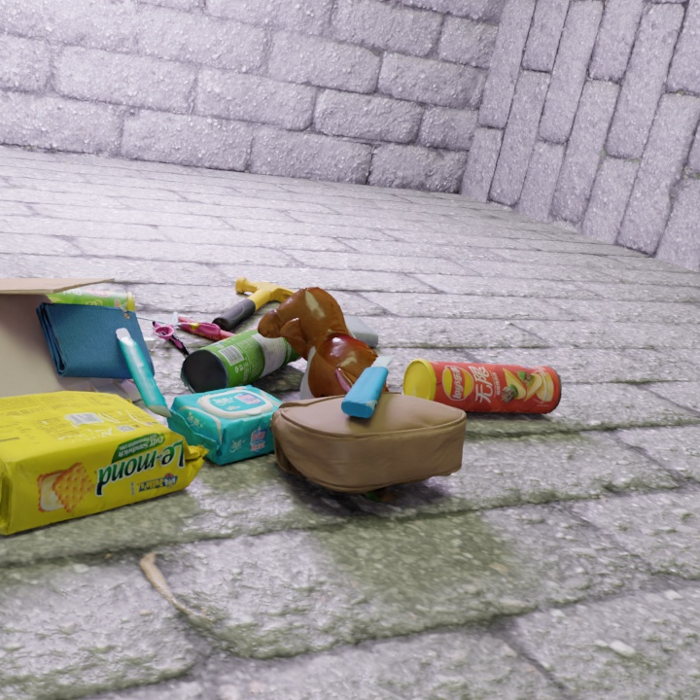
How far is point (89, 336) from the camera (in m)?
1.054
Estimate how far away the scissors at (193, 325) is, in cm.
131.5
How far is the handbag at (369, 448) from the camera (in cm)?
95.4
